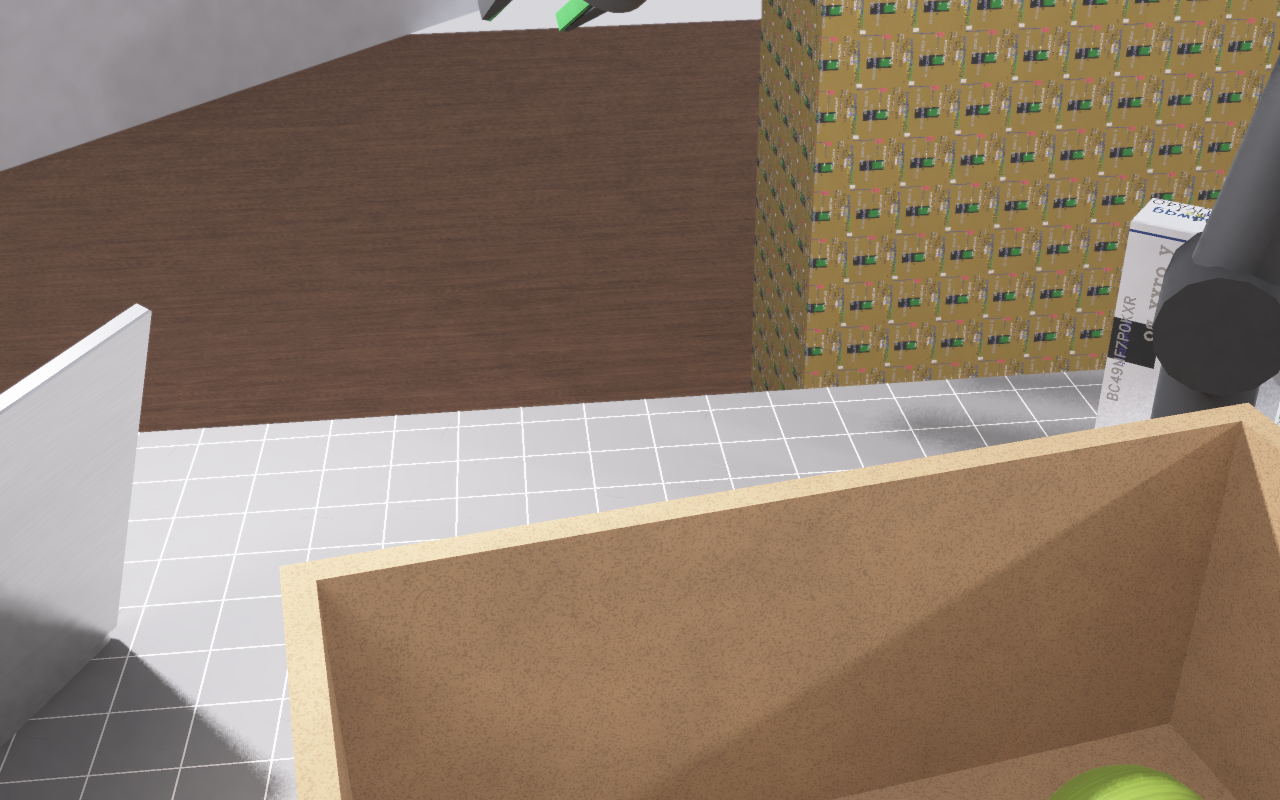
[INFO] depth at the spot at pixel x=137, y=512: 82cm
[INFO] the spot at pixel x=805, y=53 distance from viewpoint: 192cm
[INFO] the spot at pixel x=1140, y=599 depth value: 60cm
